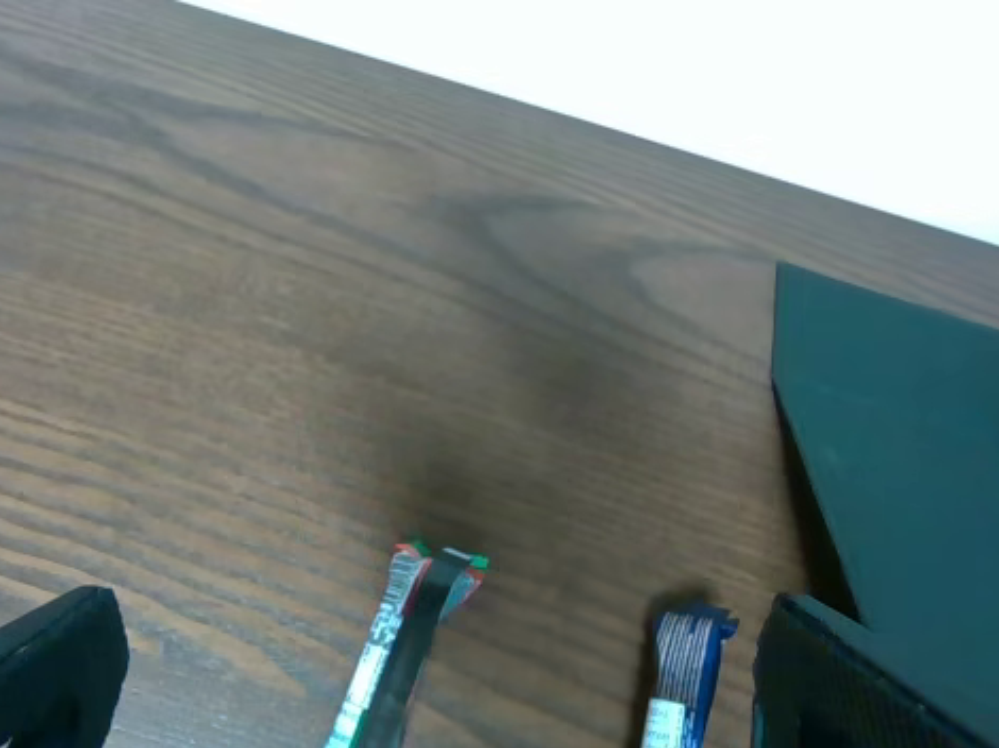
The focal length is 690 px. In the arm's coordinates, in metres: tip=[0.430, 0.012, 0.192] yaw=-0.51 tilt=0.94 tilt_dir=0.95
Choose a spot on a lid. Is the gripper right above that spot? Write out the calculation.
Lid: at (966, 468)
Spot straight below the gripper: (358, 692)
Gap right in the image: about 0.301 m
Gap up in the image: about 0.110 m
Image right, in the arm's axes = (cos(yaw), sin(yaw)) = (cos(-0.51), sin(-0.51)) = (0.873, -0.488)
Image up, in the arm's axes = (-sin(yaw), cos(yaw)) = (0.488, 0.873)
Move = gap right * image right + gap up * image up = 0.301 * (0.873, -0.488) + 0.110 * (0.488, 0.873) = (0.316, -0.051) m
Goal = tip + move = (0.430, 0.012) + (0.316, -0.051) = (0.746, -0.039) m
Length of the move = sqrt(0.316^2 + (-0.051)^2) = 0.320 m
Lined up (within 0.02 m)? 0.320 >= 0.02, so no
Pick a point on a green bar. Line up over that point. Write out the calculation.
Green bar: at (396, 664)
Spot straight below the gripper: (358, 692)
Gap right in the image: about 0.013 m
Gap up in the image: about 0.010 m
Image right, in the arm's axes = (cos(yaw), sin(yaw)) = (cos(-0.51), sin(-0.51)) = (0.873, -0.488)
Image up, in the arm's axes = (-sin(yaw), cos(yaw)) = (0.488, 0.873)
Move = gap right * image right + gap up * image up = 0.013 * (0.873, -0.488) + 0.010 * (0.488, 0.873) = (0.016, 0.002) m
Goal = tip + move = (0.430, 0.012) + (0.016, 0.002) = (0.446, 0.014) m
Length of the move = sqrt(0.016^2 + 0.002^2) = 0.016 m
Lined up before the move (within 0.02 m)? 0.016 < 0.02, so yes
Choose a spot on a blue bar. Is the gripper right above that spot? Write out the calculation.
Blue bar: at (681, 691)
Spot straight below the gripper: (358, 692)
Gap right in the image: about 0.121 m
Gap up in the image: about 0.002 m
Image right, in the arm's axes = (cos(yaw), sin(yaw)) = (cos(-0.51), sin(-0.51)) = (0.873, -0.488)
Image up, in the arm's axes = (-sin(yaw), cos(yaw)) = (0.488, 0.873)
Move = gap right * image right + gap up * image up = 0.121 * (0.873, -0.488) + 0.002 * (0.488, 0.873) = (0.107, -0.057) m
Goal = tip + move = (0.430, 0.012) + (0.107, -0.057) = (0.537, -0.045) m
Length of the move = sqrt(0.107^2 + (-0.057)^2) = 0.121 m
Lined up (within 0.02 m)? 0.121 >= 0.02, so no
